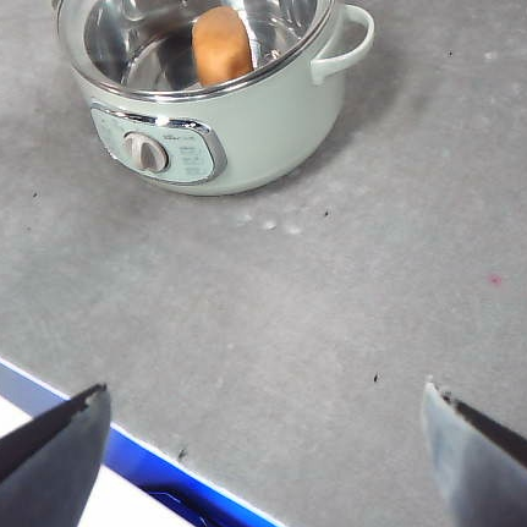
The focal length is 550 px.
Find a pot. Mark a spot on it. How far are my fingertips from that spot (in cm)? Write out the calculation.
Where the fingertips would meet: pixel (275, 398), depth ≈ 13.4 cm
Pot: pixel (226, 137), depth ≈ 44.5 cm
Ahead = object depth − fingertip depth = 44.5 − 13.4 = 31.1 cm
Right of the fingertips ≈ -4.0 cm
Down from the fingertips ≈ -15.0 cm
Distance = √(ahead² + right² + down²) = √(31.1² + (-4.0)² + (-15.0)²) = 34.8 cm
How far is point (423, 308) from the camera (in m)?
0.46
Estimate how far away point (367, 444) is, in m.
0.41
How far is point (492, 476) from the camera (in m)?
0.10
